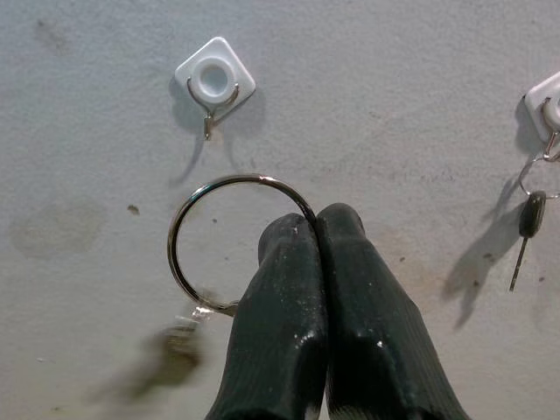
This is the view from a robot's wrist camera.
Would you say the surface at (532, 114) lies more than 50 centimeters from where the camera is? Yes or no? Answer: no
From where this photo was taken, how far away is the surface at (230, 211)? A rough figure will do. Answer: about 25 centimeters
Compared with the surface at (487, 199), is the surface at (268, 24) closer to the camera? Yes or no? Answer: yes
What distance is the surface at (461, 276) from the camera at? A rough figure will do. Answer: about 26 centimeters
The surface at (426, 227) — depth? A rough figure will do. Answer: about 25 centimeters
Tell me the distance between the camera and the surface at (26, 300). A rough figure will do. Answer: about 27 centimeters
